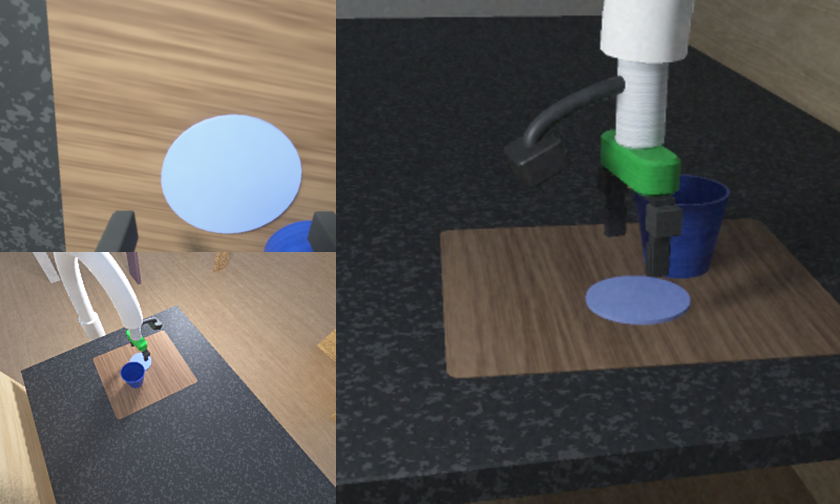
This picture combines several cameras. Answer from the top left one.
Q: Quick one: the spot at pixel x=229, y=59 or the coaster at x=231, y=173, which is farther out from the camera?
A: coaster at x=231, y=173
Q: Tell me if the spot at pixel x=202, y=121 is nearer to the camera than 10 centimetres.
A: no
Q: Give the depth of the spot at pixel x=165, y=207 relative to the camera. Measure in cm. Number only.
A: 17.3
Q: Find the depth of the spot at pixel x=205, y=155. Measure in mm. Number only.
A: 148
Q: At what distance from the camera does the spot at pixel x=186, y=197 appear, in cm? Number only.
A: 16.2
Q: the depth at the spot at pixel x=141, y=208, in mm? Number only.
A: 176
